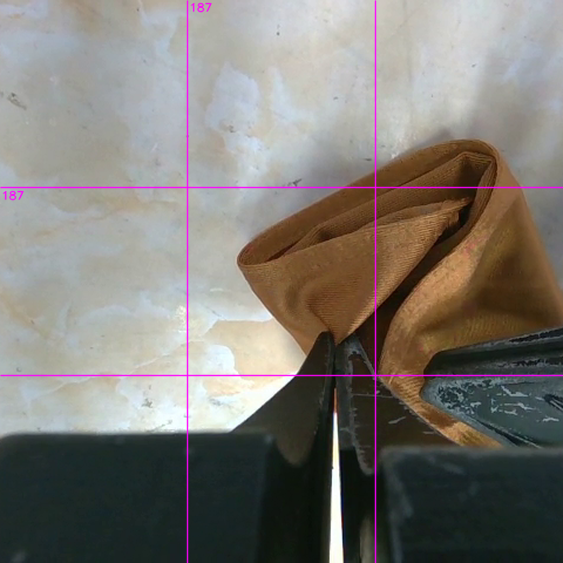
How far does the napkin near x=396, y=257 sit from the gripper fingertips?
1.3 inches
